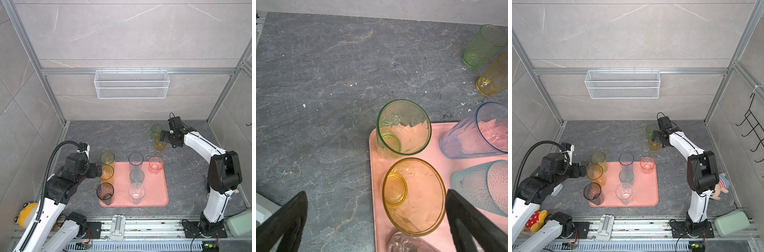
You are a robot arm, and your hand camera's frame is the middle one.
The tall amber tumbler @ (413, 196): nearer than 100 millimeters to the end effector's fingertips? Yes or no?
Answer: No.
